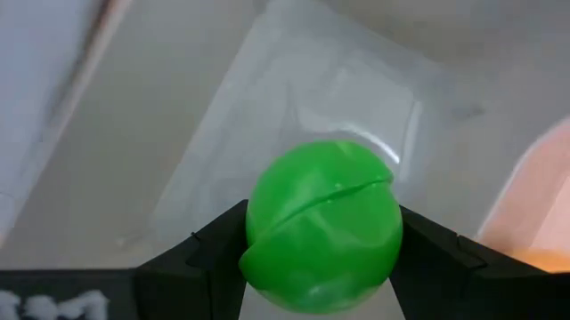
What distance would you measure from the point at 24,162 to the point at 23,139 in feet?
0.04

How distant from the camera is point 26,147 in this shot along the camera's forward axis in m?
0.16

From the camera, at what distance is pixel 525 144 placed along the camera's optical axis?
0.15 m

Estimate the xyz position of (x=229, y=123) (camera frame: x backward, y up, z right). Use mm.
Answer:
(-161, 22, -32)

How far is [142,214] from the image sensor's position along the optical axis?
0.17m

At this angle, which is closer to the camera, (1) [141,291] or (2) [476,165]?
(1) [141,291]

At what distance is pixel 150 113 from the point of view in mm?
164

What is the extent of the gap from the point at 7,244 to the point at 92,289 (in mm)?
204

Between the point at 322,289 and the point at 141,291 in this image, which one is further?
the point at 322,289

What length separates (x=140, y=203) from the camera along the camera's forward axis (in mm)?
165

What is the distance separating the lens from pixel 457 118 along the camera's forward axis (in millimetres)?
154

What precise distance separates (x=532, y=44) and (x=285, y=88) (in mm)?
130

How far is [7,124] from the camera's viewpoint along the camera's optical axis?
160mm

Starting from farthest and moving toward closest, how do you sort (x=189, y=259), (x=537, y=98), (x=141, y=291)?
(x=537, y=98), (x=189, y=259), (x=141, y=291)

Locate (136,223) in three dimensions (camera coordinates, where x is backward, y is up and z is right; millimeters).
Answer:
(-166, -36, -87)

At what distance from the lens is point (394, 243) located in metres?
0.08

